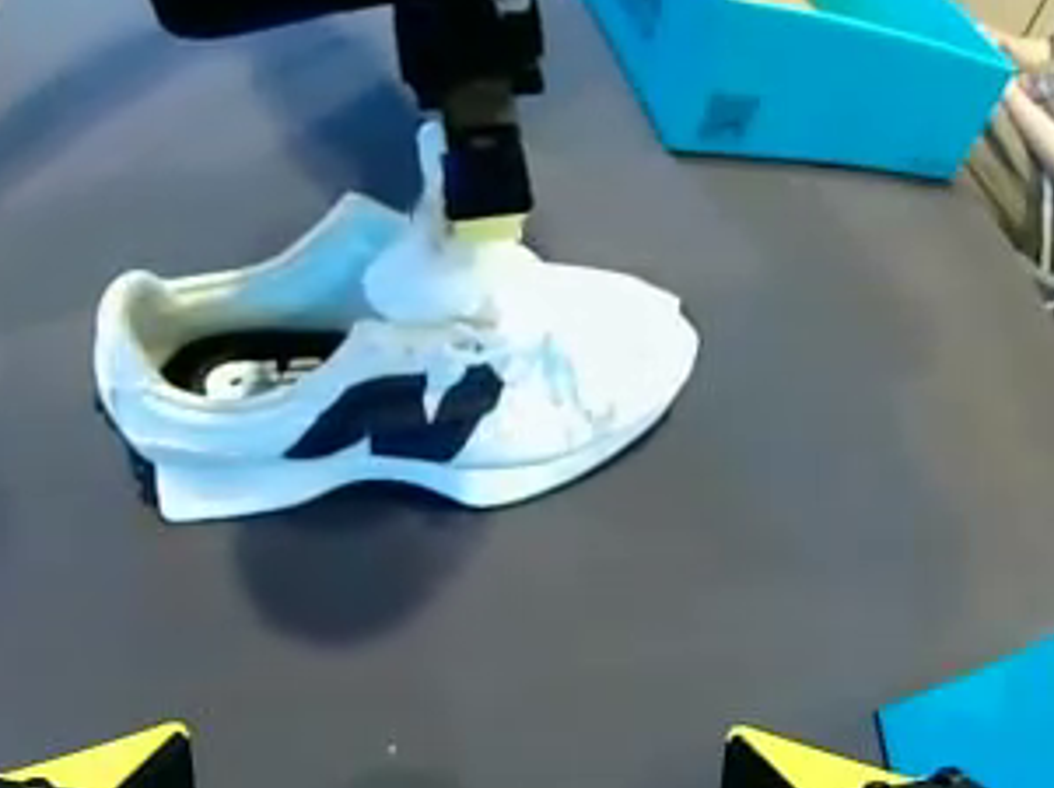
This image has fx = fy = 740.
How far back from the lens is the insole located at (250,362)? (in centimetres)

Maybe 34.3 centimetres.

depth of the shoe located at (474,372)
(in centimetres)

It's 31.6 centimetres away.

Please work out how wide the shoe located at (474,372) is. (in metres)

Maybe 0.125 metres.

